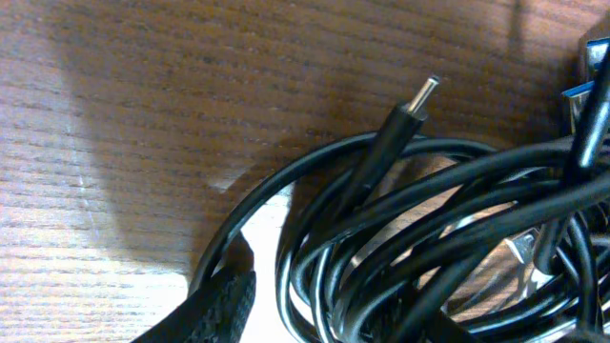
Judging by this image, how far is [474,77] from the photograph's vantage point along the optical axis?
0.083m

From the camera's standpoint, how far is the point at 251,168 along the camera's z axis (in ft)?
0.264

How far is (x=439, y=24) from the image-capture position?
0.075 meters

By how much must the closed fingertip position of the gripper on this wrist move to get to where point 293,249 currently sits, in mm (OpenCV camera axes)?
(-3, -12, -9)

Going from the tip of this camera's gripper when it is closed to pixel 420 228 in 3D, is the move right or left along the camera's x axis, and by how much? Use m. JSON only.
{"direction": "right", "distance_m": 0.028}

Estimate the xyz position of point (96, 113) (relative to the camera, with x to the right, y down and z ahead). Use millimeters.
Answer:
(-46, -13, 67)

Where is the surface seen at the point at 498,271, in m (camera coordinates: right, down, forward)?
(0.078, 0.040, 0.124)

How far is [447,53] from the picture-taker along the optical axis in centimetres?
7.9

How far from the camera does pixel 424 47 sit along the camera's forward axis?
0.077 meters

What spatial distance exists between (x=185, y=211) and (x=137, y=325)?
0.045 meters

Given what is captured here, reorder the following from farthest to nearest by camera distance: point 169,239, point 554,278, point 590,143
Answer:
point 554,278, point 169,239, point 590,143

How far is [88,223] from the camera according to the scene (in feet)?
0.254

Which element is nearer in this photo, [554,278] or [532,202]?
[532,202]

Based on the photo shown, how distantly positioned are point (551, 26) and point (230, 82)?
0.085 m

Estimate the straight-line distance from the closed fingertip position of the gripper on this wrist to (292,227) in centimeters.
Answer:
1.9

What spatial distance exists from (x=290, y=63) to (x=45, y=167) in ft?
0.198

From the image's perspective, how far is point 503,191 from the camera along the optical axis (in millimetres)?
71

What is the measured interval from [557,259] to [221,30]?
123mm

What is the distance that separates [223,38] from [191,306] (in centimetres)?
5.8

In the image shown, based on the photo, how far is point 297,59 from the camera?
0.234 feet

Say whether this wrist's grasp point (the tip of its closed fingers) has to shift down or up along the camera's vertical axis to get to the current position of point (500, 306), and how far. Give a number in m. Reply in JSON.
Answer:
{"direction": "down", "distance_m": 0.026}

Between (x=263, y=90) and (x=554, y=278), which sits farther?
(x=554, y=278)

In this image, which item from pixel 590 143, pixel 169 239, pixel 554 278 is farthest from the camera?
pixel 554 278

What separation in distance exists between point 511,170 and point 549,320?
8.1 cm

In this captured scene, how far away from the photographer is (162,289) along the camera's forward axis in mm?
91

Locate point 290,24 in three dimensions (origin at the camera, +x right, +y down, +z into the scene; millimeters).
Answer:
(-4, -32, 68)

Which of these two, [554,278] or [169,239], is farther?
[554,278]
